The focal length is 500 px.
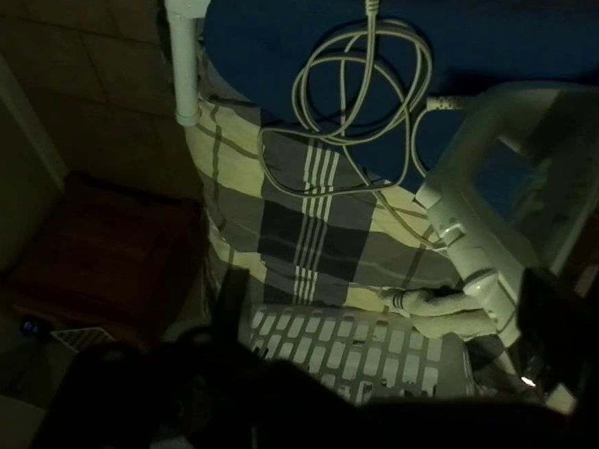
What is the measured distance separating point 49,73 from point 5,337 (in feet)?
3.467

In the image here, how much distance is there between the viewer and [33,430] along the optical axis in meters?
1.779

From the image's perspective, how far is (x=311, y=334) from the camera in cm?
93.5

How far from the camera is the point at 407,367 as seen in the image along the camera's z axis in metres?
0.829

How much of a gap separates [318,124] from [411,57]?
0.131m

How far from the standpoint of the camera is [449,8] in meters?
0.397

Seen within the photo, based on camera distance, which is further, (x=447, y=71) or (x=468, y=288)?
(x=447, y=71)

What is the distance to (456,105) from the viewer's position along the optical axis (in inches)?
17.72

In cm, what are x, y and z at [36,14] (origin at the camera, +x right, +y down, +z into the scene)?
(-80.8, -64.8, 153.4)

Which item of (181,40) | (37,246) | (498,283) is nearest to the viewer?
(498,283)

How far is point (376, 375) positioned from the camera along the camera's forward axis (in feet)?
2.738

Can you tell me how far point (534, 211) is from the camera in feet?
1.123

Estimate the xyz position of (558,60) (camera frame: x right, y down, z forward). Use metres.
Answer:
(0.207, -0.131, 0.403)

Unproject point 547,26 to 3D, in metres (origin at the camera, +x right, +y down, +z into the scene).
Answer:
(0.190, -0.152, 0.386)

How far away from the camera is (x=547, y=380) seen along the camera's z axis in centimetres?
28.7

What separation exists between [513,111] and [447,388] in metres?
0.514

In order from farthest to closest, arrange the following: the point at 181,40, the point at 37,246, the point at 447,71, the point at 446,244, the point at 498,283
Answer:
the point at 37,246 > the point at 181,40 > the point at 447,71 > the point at 446,244 > the point at 498,283

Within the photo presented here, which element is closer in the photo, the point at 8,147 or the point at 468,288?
the point at 468,288

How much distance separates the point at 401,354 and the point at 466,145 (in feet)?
1.798

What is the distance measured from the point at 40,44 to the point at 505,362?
1.653 meters

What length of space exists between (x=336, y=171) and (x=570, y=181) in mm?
294

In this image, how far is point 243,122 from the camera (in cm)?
60.4

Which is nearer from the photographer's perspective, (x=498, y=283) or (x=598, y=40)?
(x=498, y=283)
